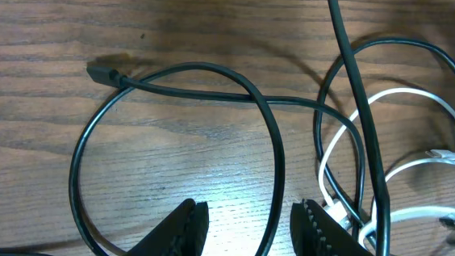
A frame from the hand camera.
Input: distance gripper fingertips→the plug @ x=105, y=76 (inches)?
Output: 4.8 inches
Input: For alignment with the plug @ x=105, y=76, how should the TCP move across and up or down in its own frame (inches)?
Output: left by 3.4 inches / up by 1.1 inches
